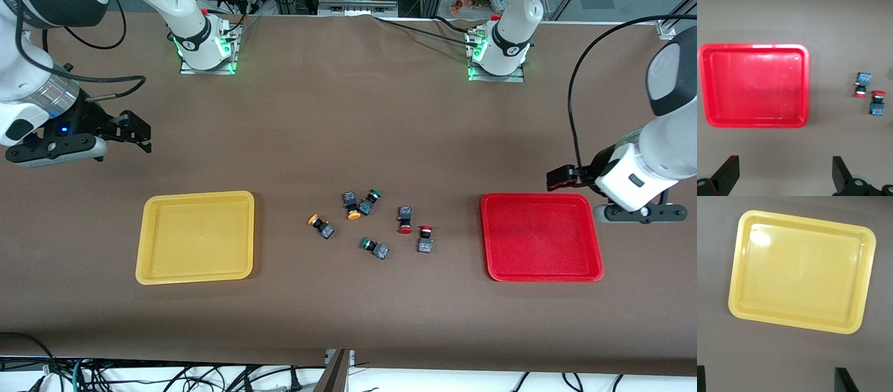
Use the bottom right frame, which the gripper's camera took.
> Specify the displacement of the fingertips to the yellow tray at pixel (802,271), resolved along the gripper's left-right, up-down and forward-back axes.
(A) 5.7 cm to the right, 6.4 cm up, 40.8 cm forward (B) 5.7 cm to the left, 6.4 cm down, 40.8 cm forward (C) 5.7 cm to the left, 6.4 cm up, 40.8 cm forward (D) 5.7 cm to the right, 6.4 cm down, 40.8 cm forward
(A)
